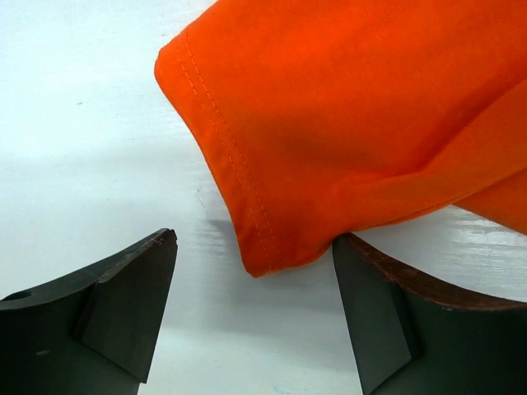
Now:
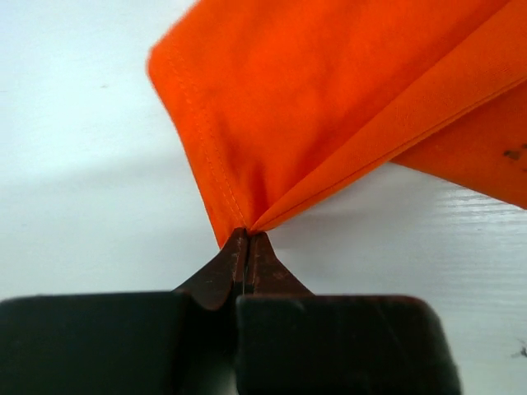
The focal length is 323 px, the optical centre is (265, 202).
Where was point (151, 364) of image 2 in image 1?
on the gripper
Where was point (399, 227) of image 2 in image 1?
hidden
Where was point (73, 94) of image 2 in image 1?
[38, 102]
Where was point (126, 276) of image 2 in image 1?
hidden
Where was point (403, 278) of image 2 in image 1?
hidden
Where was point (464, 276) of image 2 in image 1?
hidden
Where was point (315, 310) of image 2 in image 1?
on the gripper
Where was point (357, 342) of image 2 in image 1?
on the gripper
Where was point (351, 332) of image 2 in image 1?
on the gripper
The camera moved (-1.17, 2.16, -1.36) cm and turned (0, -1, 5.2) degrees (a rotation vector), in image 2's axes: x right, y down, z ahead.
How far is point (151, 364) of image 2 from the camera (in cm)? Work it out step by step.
Same point in image 1: it moves with the camera, so can't triangulate
Estimated depth ≈ 3.1 cm
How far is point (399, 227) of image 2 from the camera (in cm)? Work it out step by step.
Same point in image 1: hidden, so can't triangulate
Estimated depth ≈ 16.0 cm
